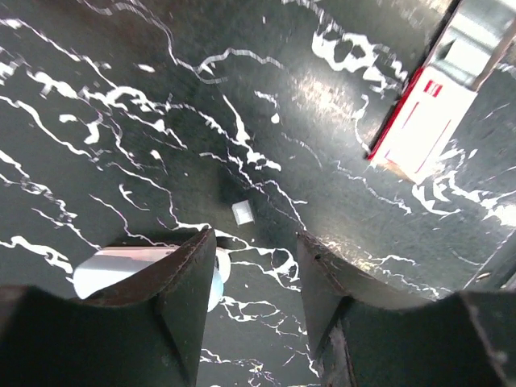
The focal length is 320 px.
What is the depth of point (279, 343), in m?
0.26
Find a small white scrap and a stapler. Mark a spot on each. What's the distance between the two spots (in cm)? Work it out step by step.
Small white scrap: at (243, 211), depth ≈ 23.7 cm
Stapler: at (122, 270), depth ≈ 20.9 cm
Gap in the image plane ≈ 8.8 cm
Depth gap = 23.7 - 20.9 = 2.8 cm
Distance = sqrt(gap in the image plane^2 + depth gap^2) = sqrt(8.8^2 + 2.8^2) = 9.2 cm
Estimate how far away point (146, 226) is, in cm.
24.3
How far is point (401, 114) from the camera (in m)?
0.21
